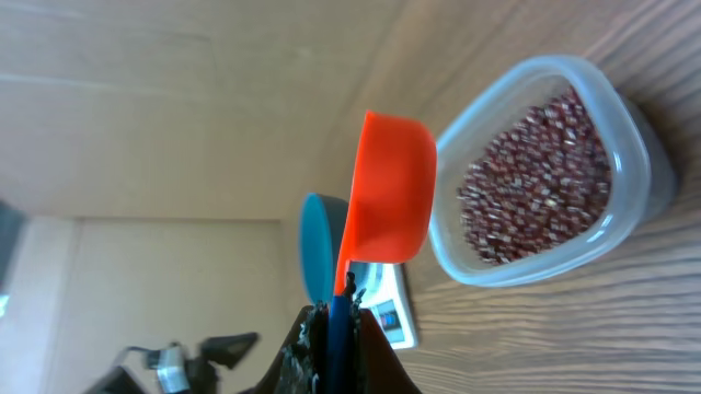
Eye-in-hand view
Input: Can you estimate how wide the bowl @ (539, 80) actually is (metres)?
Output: 0.160 m
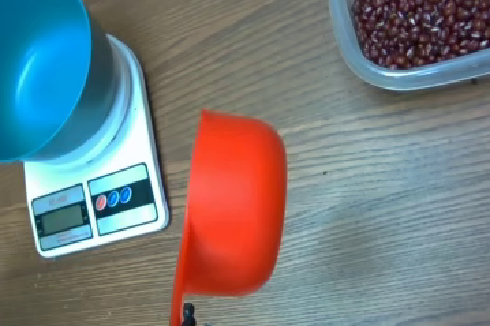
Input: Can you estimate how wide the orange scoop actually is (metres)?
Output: 0.027 m
